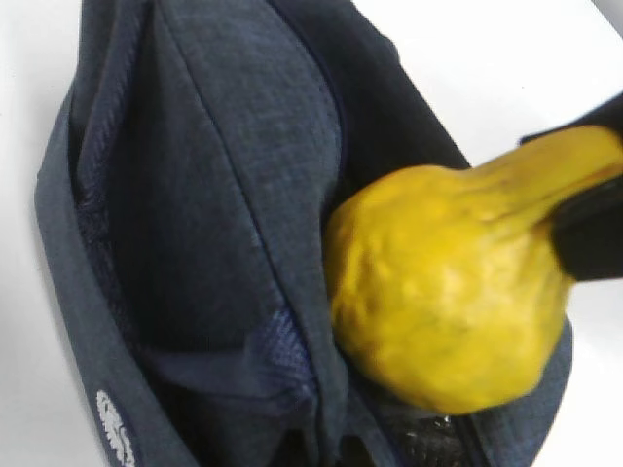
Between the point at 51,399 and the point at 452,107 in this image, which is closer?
the point at 51,399

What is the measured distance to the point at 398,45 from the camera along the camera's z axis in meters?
0.503

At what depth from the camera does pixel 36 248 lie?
29.0 centimetres

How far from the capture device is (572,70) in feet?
1.986

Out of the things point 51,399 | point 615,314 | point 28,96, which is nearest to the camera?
point 51,399

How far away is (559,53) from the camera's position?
614mm

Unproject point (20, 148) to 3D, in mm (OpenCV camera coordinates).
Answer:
(-189, -45, 314)

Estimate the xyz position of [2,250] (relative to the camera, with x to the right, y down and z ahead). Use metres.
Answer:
(-0.181, 0.019, 0.283)

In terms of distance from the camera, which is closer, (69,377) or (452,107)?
(69,377)

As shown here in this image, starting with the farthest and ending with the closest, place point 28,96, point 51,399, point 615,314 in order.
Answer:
point 615,314 > point 28,96 > point 51,399

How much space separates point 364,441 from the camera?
0.417ft

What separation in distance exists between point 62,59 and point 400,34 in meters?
0.328

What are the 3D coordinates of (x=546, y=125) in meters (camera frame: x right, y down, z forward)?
(0.258, -0.101, 0.531)

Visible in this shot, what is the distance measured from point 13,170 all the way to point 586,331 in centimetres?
45.6

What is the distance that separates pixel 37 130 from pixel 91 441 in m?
0.200

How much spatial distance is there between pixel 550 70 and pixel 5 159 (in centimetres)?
57.6

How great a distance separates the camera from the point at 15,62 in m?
0.339

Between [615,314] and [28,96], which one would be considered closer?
[28,96]

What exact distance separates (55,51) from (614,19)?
2.491 ft

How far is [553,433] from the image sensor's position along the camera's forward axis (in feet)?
1.171

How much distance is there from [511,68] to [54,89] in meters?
0.472

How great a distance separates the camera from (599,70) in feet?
2.067

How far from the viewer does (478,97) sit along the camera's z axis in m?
0.510
